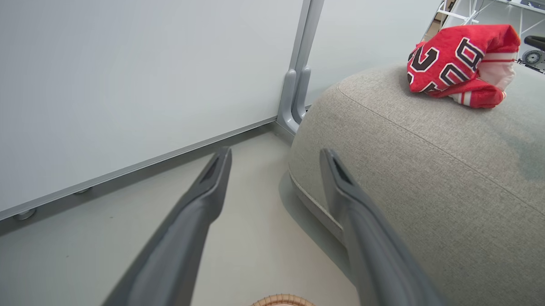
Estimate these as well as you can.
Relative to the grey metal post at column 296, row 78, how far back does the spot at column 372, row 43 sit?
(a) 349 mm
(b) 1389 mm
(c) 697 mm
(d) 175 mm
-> (d)
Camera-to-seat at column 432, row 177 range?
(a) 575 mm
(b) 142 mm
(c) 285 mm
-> (c)
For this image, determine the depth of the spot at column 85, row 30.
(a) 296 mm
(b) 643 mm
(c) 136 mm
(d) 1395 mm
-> (a)
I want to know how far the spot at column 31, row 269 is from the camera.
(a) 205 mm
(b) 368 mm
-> (b)
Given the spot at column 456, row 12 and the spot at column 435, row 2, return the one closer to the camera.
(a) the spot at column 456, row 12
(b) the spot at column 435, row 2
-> (b)
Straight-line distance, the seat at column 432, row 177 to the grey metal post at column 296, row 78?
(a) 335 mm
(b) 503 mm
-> (b)
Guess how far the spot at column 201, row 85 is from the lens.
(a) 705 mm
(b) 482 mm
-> (b)
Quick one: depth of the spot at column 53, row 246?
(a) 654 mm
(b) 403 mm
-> (b)
